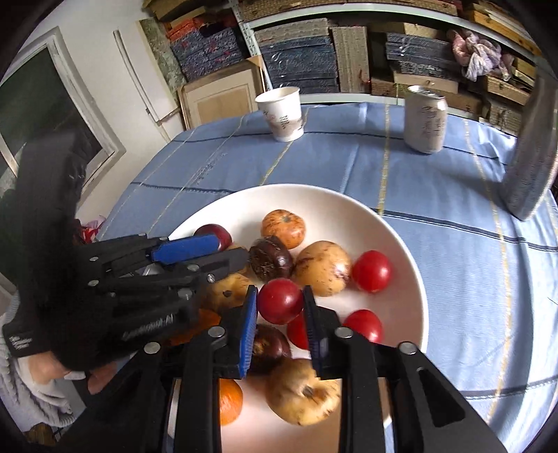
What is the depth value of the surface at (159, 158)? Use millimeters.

Approximately 462 mm.

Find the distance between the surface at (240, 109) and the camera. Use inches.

I'd estimate 42.0 in.

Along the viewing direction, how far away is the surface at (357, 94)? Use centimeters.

That's 89.1 cm.

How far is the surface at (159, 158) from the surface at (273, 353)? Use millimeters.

That's roughly 530 mm.

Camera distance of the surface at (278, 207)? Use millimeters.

The camera is 219 mm from the surface at (278, 207).

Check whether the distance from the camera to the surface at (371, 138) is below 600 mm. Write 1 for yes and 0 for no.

1

